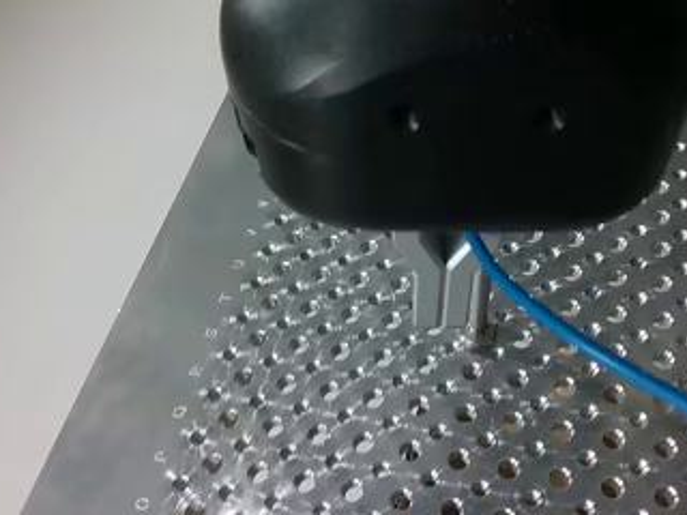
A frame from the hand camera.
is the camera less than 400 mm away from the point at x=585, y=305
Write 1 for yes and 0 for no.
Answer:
1
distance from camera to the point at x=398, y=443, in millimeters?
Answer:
Approximately 269 mm.
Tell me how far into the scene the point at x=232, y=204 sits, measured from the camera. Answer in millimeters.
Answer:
Approximately 356 mm.
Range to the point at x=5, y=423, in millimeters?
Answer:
Approximately 303 mm.
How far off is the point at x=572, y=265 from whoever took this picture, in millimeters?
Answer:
Approximately 306 mm.
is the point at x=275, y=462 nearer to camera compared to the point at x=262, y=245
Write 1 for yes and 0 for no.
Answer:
1
